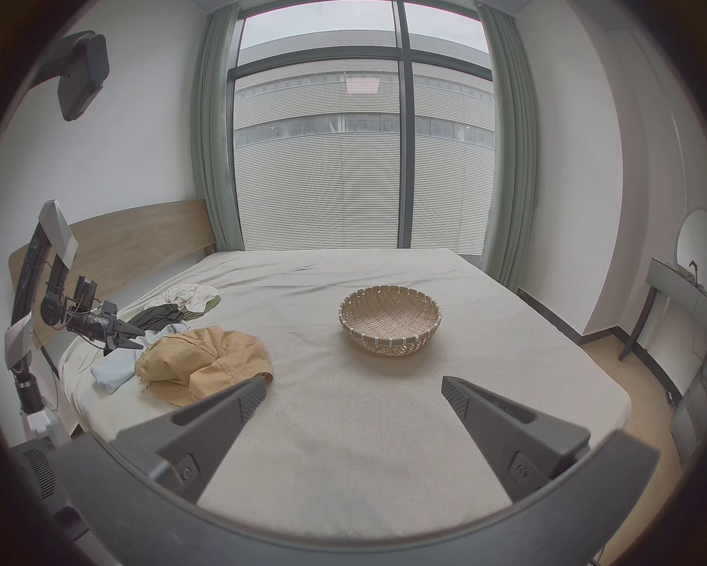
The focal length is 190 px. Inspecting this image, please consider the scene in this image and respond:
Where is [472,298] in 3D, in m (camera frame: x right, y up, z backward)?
(0.471, -0.055, -0.681)

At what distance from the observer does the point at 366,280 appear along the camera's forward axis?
33.74 inches

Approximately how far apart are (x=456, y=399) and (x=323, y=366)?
1.251 ft

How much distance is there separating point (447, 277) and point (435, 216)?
685 mm

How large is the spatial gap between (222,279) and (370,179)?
1.22 meters

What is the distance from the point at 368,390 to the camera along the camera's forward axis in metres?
0.35

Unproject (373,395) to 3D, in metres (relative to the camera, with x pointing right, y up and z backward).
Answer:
(0.040, -0.219, -0.342)

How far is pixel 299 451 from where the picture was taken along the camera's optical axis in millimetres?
244

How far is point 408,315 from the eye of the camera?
1.903 ft

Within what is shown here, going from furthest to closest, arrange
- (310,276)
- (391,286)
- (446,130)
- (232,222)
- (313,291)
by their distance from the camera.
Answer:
(232,222)
(446,130)
(310,276)
(313,291)
(391,286)

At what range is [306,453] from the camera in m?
0.24

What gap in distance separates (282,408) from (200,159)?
5.889ft

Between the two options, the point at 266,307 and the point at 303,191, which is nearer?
the point at 266,307

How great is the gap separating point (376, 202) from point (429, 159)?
1.682ft

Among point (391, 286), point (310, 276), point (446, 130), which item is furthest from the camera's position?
point (446, 130)

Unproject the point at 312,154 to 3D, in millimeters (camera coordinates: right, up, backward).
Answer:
(-308, 987, -1264)

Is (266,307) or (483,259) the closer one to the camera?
(266,307)

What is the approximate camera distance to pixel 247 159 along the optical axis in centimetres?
125.8

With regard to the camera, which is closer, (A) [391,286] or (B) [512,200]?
(A) [391,286]

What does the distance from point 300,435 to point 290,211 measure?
4.882 feet

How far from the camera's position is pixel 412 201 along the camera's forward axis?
129.5 cm

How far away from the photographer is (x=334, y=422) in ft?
0.97

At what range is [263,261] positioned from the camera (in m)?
1.15
